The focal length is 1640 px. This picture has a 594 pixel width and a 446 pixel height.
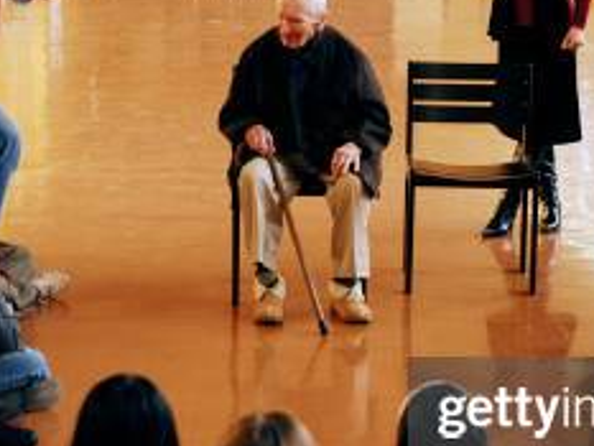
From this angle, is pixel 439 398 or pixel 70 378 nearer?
pixel 439 398

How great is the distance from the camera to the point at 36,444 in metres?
4.22

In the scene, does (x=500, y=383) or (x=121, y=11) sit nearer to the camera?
(x=500, y=383)

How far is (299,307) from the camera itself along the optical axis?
5.63 m

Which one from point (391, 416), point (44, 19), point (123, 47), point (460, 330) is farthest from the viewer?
point (44, 19)

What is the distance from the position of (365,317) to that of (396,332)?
135mm

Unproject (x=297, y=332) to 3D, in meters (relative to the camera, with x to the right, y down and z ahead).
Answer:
(0.00, 0.36, 5.31)

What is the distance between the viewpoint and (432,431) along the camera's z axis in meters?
2.62

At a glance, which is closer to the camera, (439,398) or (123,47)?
(439,398)

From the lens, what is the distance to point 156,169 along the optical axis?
8.13m

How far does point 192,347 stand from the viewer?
510cm

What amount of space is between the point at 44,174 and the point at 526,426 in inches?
159

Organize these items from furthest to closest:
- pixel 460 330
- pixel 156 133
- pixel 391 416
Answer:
pixel 156 133 → pixel 460 330 → pixel 391 416

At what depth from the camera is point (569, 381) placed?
475 centimetres

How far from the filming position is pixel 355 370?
4905mm

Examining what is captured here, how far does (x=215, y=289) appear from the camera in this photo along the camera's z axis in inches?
229

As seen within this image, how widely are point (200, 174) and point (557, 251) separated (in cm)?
218

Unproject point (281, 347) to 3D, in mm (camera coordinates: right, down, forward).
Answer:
(-48, 392, 5137)

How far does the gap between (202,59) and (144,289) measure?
736 cm

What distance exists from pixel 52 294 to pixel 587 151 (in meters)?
3.97

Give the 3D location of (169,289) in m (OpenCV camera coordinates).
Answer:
(-0.45, 0.24, 5.81)

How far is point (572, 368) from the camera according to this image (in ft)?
16.1

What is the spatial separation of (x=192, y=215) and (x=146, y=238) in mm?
486
